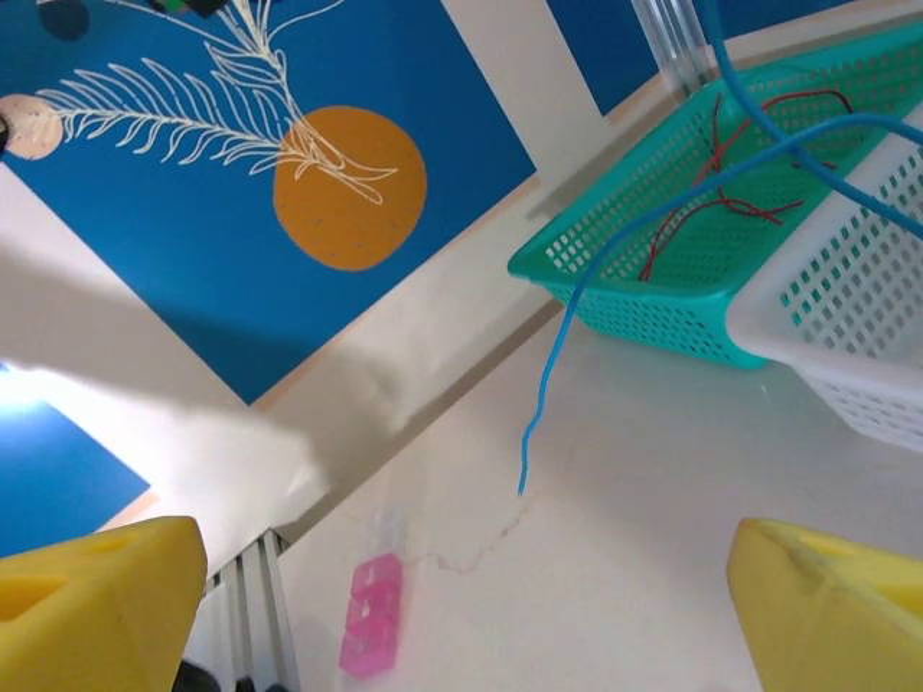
Would 19 centimetres of travel straight ahead put the fingertips further forward than the white basket at 831,309? -> No.
Would the teal basket at 700,299 have to move left to line up with the gripper? -> Yes.
Considering the location of the teal basket at 700,299, what displacement along the camera's left/right, up/down and forward/back would the white basket at 831,309 need to reach it? [cm] -> left 7.3 / up 0.7 / forward 1.3
